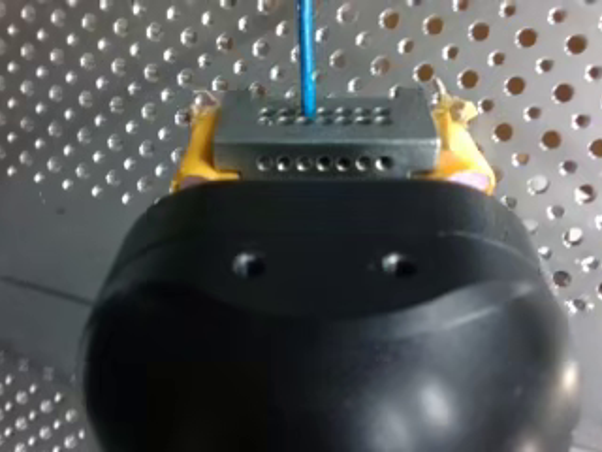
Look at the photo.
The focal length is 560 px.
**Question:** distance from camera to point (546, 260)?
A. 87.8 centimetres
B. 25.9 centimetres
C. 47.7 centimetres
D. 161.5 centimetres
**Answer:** B

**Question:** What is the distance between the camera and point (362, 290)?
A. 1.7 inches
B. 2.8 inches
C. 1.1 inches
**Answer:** B

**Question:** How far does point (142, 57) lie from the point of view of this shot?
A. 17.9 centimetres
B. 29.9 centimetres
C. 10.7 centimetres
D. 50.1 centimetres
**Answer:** B

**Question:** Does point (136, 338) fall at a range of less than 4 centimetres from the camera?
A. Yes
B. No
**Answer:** B

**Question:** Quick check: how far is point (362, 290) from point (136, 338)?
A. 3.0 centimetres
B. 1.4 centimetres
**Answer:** A

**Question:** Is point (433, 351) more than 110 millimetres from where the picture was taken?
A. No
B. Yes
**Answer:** A

